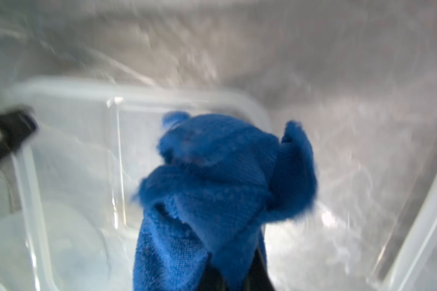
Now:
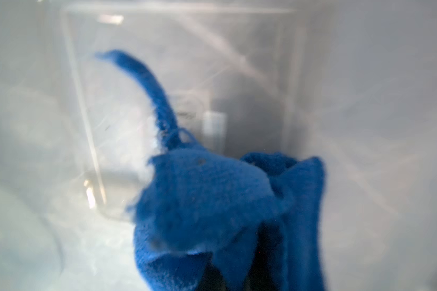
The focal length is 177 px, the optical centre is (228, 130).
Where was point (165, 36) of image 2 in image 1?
[179, 105]
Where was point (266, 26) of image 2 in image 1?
[239, 96]
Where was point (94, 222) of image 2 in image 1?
[132, 232]
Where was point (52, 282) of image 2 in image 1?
[99, 283]
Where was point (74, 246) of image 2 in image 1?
[117, 251]
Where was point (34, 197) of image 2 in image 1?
[93, 213]
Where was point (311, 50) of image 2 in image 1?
[268, 108]
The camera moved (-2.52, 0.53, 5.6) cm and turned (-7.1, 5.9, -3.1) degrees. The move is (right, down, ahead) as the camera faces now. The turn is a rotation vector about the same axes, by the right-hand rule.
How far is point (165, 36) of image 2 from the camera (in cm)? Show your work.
In image 1: (179, 105)
Lens distortion: small, but non-square pixels can throw off triangulation
Depth by eye ≈ 10.4 cm
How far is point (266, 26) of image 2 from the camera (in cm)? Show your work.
In image 1: (239, 96)
Lens distortion: small, but non-square pixels can throw off triangulation
Depth by eye ≈ 9.7 cm
